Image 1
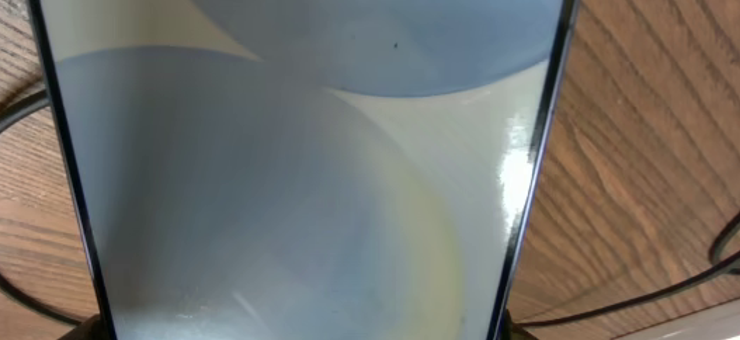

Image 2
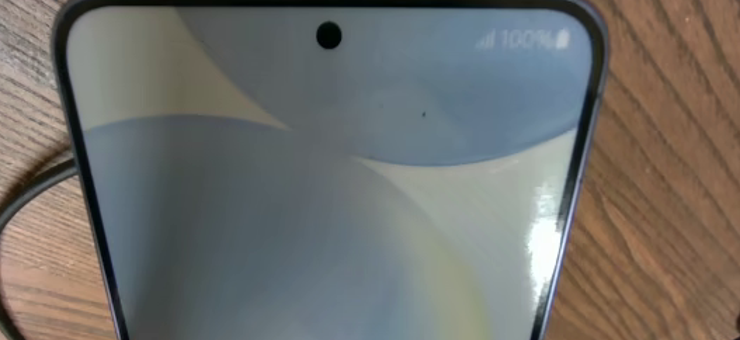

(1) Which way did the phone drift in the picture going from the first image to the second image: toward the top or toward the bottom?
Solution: toward the bottom
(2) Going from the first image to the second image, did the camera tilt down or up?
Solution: up
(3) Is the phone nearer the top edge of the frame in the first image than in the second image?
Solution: yes
